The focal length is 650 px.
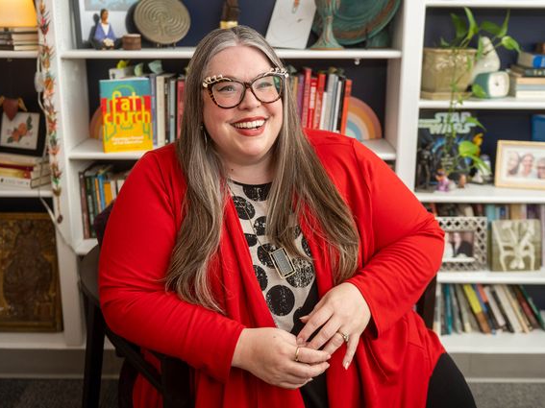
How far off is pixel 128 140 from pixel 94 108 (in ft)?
1.18

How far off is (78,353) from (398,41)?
1707 millimetres

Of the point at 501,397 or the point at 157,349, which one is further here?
the point at 501,397

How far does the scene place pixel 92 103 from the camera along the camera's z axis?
2618 mm

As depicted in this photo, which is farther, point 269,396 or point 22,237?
point 22,237

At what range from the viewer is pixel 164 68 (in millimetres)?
2597

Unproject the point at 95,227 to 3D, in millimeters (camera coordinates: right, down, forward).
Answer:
(-482, 63, 1773)

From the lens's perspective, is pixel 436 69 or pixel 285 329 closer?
pixel 285 329

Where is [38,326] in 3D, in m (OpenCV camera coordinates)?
(-0.94, 0.50, 2.63)

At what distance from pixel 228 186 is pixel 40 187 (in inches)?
45.3

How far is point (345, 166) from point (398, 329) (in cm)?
43

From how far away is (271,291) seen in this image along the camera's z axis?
1535 mm

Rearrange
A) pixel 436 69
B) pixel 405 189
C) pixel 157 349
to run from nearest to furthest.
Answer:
1. pixel 157 349
2. pixel 405 189
3. pixel 436 69

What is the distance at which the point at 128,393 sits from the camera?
1655 millimetres

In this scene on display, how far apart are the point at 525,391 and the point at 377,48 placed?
1430 mm

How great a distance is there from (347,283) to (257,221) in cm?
26

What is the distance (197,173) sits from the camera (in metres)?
1.54

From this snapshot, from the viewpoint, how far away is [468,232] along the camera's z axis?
8.27 ft

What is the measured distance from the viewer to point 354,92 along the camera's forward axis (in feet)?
8.65

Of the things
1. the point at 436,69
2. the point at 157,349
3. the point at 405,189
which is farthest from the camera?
the point at 436,69

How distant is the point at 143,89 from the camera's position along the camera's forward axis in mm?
2351

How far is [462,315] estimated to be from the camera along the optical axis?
265cm

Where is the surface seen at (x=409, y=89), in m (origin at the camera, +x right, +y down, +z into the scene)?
(0.48, -0.40, 2.30)
